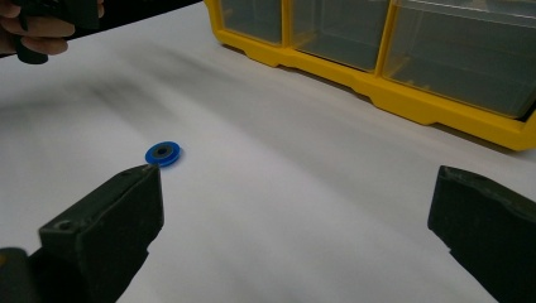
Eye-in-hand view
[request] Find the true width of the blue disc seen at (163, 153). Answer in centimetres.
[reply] 3.0 cm
